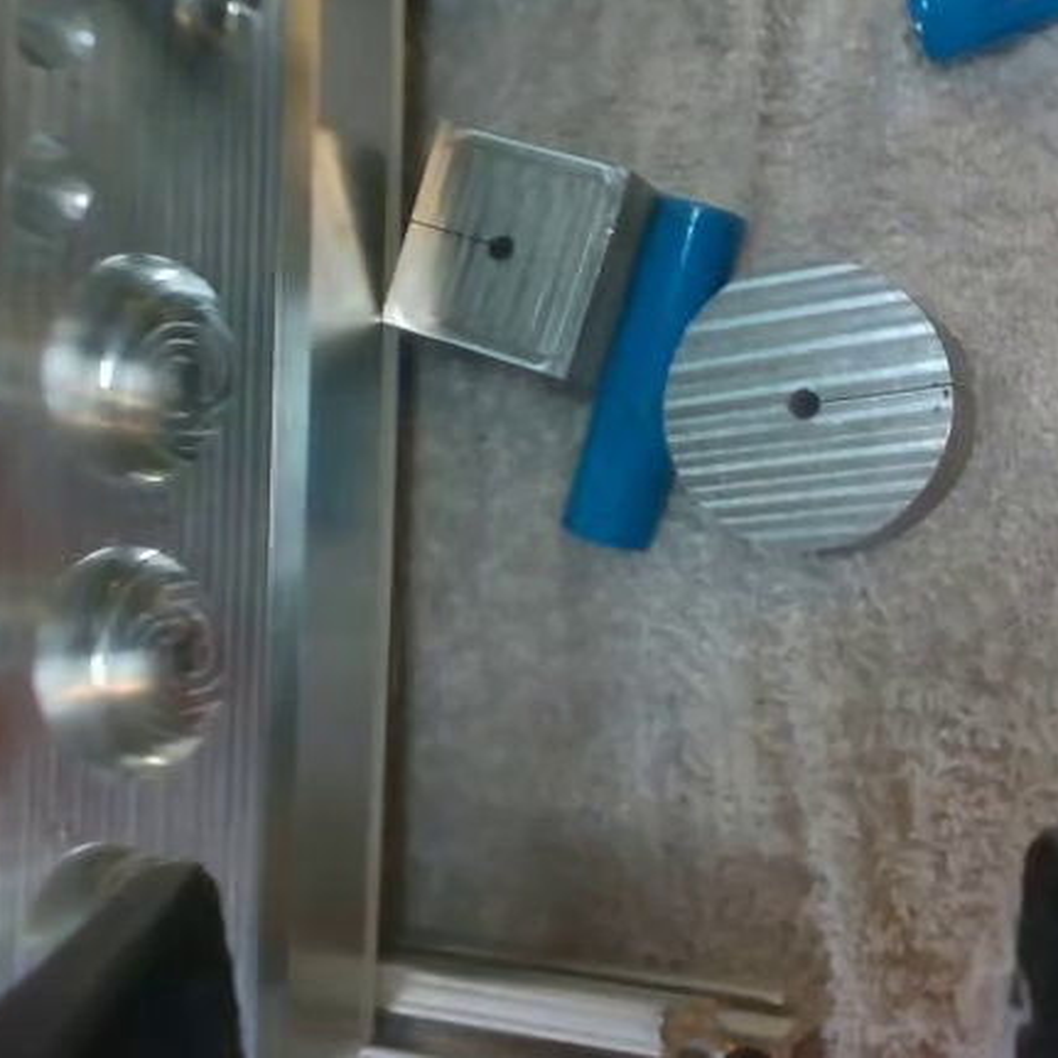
From which side should air be blown at the metal fixture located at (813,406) to move it toward the photo's middle, left or right?
right
Would someone who claims the metal fixture lies left of the image centre be mistaken?
yes
